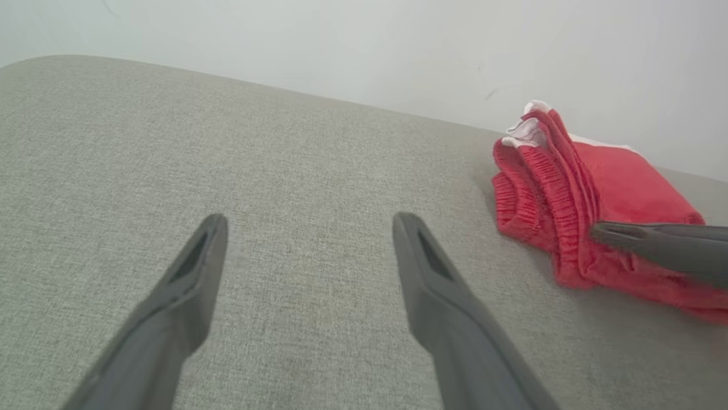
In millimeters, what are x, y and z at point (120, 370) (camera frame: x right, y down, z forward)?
(-39, 27, 60)

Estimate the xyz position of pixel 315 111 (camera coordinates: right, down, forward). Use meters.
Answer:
(-0.049, -0.096, 0.418)

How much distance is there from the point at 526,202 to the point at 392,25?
0.398 metres

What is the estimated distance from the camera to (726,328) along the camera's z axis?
29.5cm

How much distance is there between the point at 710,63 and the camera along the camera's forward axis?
669mm

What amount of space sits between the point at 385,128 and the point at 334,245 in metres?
0.199

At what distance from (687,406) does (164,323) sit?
28.7 cm

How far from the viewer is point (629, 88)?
0.682 metres

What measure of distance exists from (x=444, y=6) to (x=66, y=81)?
0.487 meters

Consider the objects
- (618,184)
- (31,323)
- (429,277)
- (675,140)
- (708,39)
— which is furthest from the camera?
(675,140)

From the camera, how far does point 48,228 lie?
20.9cm

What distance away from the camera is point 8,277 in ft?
0.593

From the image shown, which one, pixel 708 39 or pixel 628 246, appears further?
pixel 708 39

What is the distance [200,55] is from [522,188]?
1.652 feet

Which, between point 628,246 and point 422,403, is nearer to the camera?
point 422,403

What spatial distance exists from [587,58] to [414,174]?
18.20 inches

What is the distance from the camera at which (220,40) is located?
1.919 feet

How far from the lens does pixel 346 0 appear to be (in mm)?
575

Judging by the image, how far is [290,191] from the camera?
11.21 inches

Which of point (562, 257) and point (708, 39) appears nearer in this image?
point (562, 257)

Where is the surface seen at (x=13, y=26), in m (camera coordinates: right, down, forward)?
(-0.524, -0.271, 0.538)

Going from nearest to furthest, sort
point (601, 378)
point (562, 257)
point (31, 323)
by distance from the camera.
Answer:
point (31, 323) < point (601, 378) < point (562, 257)

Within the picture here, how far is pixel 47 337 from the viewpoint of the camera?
0.548ft
